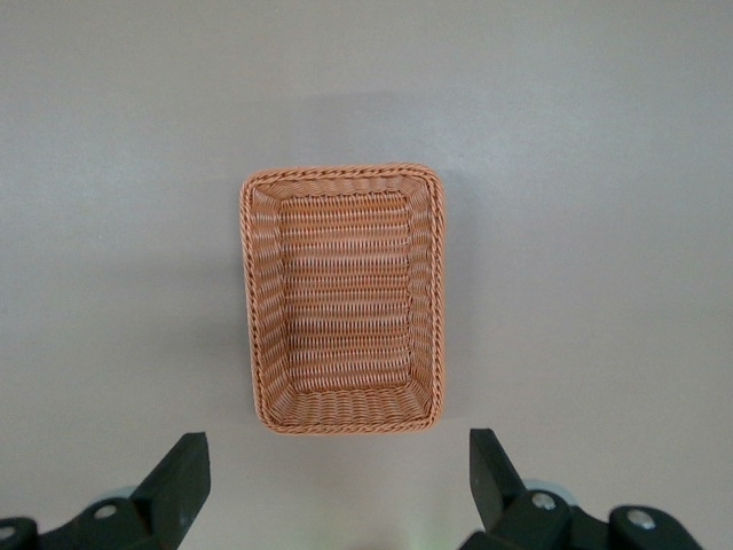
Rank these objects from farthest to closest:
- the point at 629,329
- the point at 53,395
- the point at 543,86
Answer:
the point at 53,395, the point at 629,329, the point at 543,86

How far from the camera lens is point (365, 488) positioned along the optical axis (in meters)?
0.66

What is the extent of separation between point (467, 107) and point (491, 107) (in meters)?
0.03

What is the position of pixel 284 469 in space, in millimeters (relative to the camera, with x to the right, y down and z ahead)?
(-126, 288, 661)

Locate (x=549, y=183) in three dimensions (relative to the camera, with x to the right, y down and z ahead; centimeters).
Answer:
(23.7, -12.2, 58.0)

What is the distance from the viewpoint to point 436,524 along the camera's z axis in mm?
670

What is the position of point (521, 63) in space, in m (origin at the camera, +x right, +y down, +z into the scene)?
(0.193, -0.269, 0.556)

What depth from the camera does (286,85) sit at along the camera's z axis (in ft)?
1.87

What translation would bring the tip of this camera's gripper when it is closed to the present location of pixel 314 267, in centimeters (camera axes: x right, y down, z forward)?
(-6.4, -7.2, 44.2)

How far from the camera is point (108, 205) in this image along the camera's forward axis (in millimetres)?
602

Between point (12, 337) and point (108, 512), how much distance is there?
706mm

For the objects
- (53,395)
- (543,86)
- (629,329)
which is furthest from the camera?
(53,395)

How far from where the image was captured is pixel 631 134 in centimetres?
56.7

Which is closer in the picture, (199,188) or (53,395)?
(199,188)

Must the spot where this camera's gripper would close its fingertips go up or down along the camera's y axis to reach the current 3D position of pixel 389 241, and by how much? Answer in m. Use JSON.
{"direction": "up", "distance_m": 0.108}

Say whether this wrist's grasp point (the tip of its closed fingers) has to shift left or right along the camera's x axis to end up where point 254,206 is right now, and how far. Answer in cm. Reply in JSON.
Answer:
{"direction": "left", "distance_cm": 12.9}

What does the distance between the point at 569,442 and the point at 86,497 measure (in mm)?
734

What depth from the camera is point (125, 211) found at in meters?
0.60

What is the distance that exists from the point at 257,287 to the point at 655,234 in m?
0.53

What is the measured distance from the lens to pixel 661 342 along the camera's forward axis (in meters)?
0.61

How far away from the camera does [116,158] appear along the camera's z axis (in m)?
0.59

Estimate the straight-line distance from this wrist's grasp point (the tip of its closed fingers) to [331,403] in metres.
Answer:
0.47

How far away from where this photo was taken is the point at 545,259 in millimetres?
597

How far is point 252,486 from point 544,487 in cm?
43.8

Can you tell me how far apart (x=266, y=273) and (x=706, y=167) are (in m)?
0.59

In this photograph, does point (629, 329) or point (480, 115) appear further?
point (629, 329)
